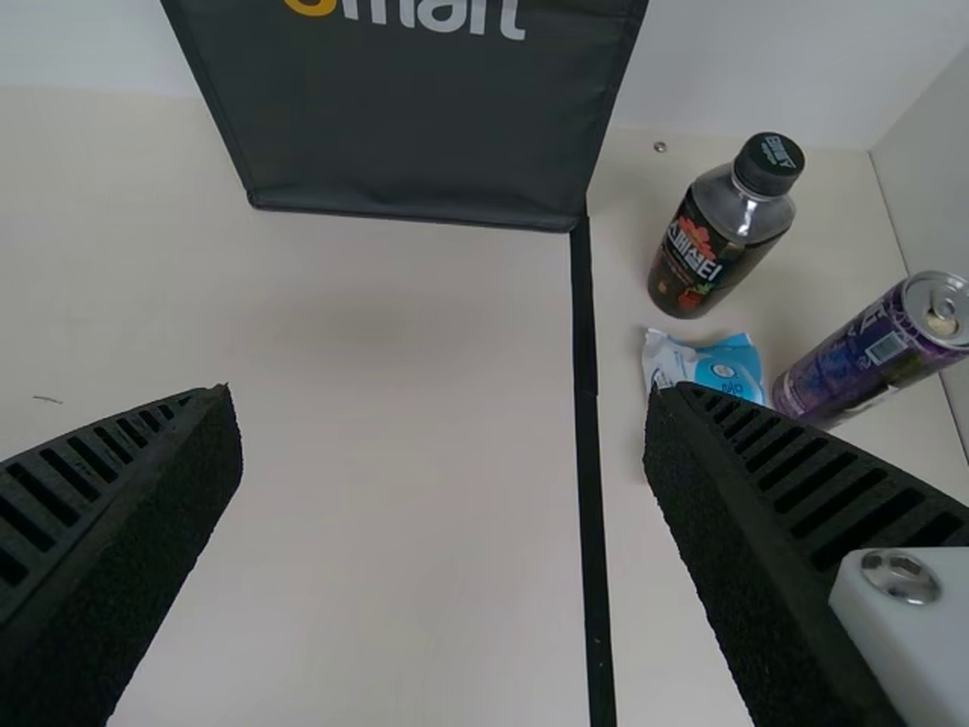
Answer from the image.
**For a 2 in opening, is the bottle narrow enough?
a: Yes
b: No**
b

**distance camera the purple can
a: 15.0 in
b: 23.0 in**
a

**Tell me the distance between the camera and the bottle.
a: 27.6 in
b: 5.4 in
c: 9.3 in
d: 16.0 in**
d

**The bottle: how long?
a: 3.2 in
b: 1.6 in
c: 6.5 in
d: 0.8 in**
c

